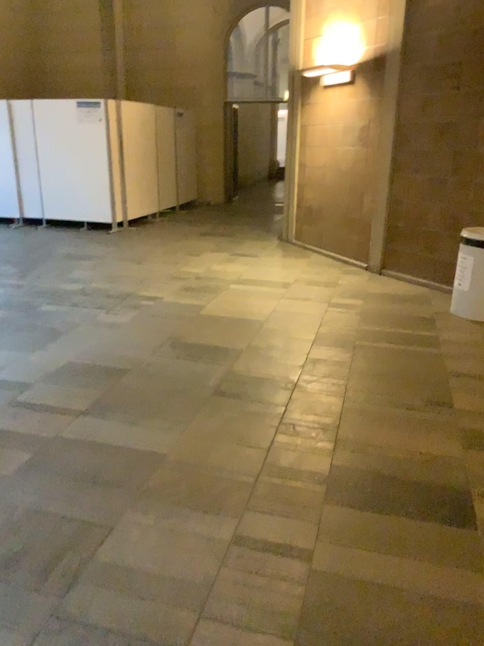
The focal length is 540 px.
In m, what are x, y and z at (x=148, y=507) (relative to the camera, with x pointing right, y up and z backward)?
(-0.37, -0.77, -2.16)

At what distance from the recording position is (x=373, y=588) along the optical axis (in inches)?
70.8

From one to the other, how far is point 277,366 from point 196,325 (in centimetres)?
93

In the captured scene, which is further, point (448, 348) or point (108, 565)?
point (448, 348)

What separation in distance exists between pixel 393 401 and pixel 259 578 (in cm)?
156

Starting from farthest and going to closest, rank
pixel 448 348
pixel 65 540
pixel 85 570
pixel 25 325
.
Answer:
1. pixel 25 325
2. pixel 448 348
3. pixel 65 540
4. pixel 85 570

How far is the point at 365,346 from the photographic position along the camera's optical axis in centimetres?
389

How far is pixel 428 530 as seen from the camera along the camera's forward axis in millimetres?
2064

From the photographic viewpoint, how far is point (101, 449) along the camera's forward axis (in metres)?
2.56

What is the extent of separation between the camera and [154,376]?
3.35 meters

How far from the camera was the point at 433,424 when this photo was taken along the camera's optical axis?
285 centimetres

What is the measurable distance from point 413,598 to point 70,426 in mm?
1789

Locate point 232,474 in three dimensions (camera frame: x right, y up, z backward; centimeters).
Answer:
(-4, -71, -239)

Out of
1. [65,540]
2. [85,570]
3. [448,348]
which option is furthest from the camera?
[448,348]

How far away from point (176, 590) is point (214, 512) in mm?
409

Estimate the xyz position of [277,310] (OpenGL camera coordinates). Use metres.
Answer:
(0.31, 0.05, -4.62)

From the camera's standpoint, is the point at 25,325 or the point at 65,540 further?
the point at 25,325

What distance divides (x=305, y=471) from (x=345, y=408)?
669mm

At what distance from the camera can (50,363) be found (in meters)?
3.49

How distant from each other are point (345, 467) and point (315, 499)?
0.98 ft

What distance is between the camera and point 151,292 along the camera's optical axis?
4.98m

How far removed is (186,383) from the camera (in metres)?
3.26
